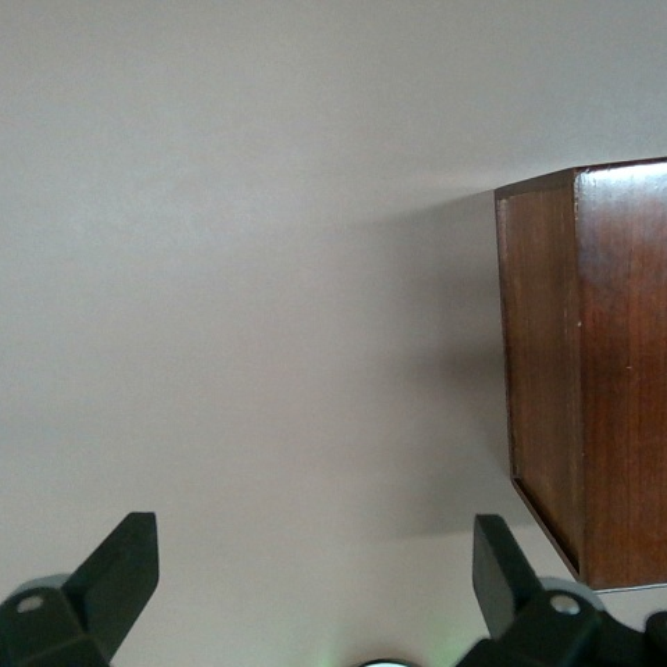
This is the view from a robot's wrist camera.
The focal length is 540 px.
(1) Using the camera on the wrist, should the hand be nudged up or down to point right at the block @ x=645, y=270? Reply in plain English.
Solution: The gripper should go up.
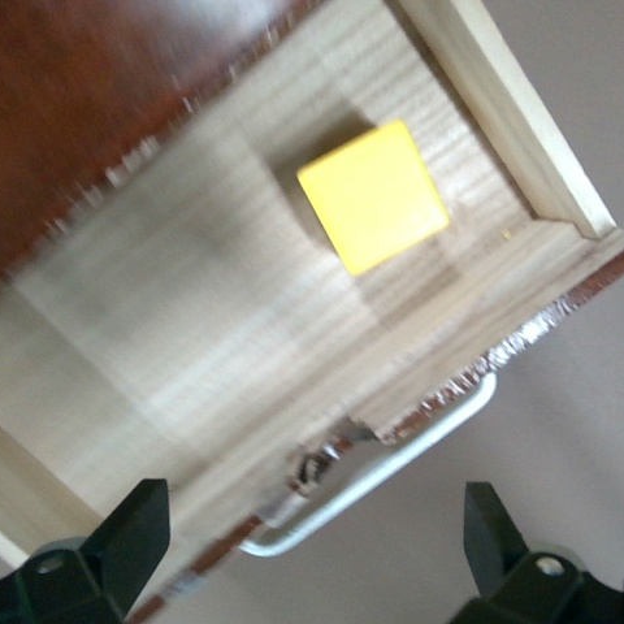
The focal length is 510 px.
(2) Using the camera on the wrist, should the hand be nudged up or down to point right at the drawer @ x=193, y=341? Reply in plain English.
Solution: The gripper should go up.
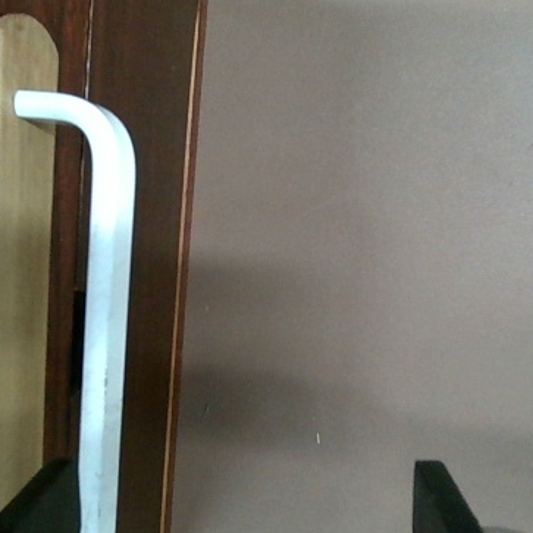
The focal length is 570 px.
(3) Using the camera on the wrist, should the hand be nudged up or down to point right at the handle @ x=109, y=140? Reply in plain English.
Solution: The gripper should go up.
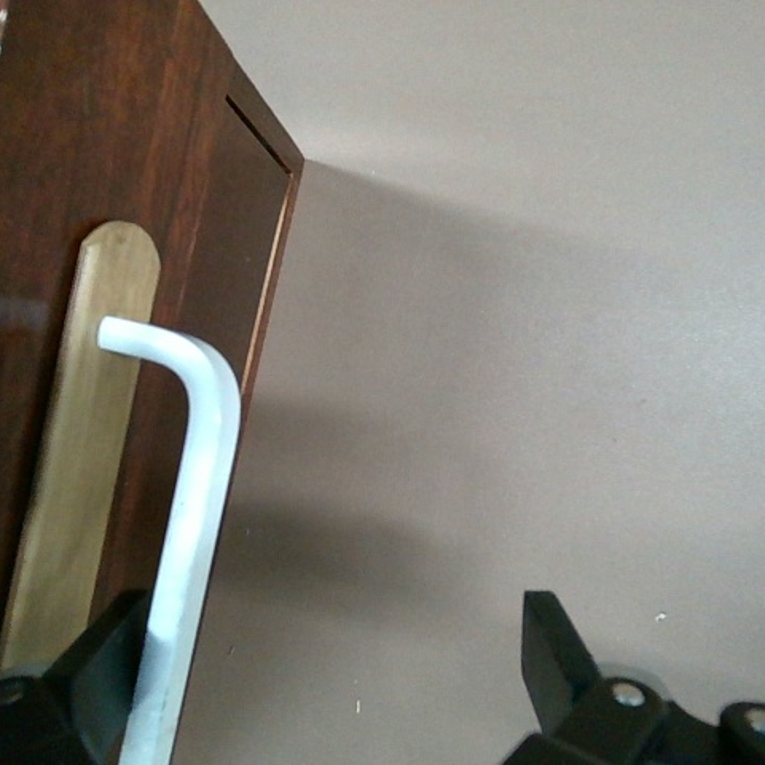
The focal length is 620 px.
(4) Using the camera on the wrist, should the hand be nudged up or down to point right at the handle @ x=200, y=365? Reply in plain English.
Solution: The gripper should go up.
